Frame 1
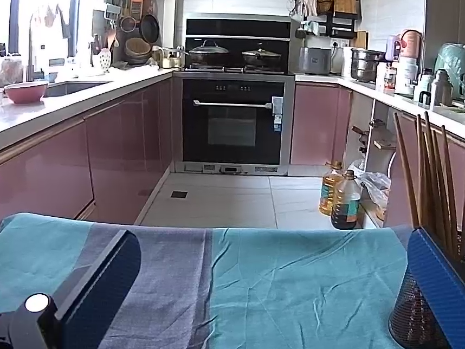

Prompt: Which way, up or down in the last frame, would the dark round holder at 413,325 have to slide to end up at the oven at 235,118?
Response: up

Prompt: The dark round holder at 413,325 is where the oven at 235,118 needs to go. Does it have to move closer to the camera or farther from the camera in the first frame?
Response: closer

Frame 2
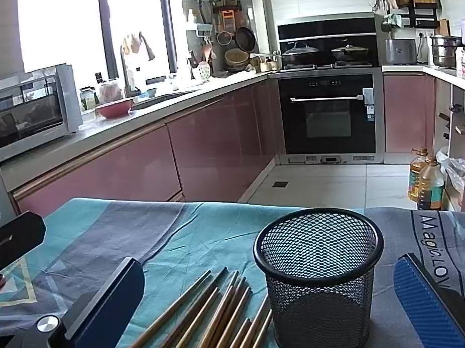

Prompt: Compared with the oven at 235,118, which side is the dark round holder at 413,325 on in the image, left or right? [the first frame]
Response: right

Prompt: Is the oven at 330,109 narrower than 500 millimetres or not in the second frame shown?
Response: no

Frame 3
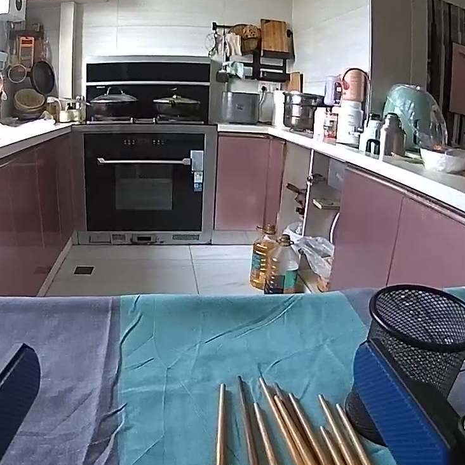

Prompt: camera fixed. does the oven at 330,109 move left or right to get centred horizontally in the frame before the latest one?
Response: left

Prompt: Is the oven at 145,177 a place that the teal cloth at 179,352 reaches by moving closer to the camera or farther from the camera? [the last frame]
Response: farther

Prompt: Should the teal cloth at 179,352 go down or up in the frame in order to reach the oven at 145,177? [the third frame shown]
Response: up

